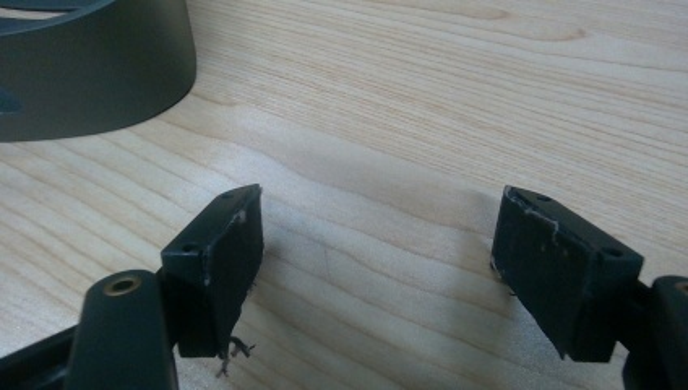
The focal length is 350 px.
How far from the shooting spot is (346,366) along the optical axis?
0.128 metres

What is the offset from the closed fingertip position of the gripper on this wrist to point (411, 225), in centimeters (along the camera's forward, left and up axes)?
(4.0, -2.0, -0.7)

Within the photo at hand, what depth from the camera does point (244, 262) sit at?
8.8 cm

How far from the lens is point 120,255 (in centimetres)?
15.1

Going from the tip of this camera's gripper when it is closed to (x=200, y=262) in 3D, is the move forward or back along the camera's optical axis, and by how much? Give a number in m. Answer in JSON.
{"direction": "back", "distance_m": 0.044}

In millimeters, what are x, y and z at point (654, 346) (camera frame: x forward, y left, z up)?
(62, -55, -27)

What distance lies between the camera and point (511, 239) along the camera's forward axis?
96 mm

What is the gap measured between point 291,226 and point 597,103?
0.549 feet

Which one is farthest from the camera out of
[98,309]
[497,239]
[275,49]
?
[275,49]

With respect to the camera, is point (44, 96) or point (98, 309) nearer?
point (98, 309)

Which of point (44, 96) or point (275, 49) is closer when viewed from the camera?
point (44, 96)

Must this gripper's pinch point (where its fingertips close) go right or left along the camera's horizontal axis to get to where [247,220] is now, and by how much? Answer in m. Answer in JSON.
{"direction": "left", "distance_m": 0.034}

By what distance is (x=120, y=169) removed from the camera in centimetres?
17.1

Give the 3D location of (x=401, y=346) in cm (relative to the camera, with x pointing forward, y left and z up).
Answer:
(13.0, -2.2, -5.6)

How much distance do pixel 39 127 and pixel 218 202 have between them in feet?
0.485

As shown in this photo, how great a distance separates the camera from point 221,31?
0.703ft

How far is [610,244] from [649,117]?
0.153 m

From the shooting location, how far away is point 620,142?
169mm

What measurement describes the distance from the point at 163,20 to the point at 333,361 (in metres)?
0.165

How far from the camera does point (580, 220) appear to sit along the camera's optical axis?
0.080 m

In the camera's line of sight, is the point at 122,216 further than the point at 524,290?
Yes

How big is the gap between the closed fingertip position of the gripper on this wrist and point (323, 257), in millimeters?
43

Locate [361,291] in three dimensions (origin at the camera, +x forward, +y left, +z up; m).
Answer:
(0.140, -0.007, -0.038)

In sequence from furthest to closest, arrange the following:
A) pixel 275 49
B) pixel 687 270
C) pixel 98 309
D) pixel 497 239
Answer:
pixel 275 49
pixel 687 270
pixel 497 239
pixel 98 309

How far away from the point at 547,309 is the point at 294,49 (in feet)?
0.600

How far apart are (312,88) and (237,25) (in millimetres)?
72

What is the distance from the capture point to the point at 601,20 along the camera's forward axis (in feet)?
0.684
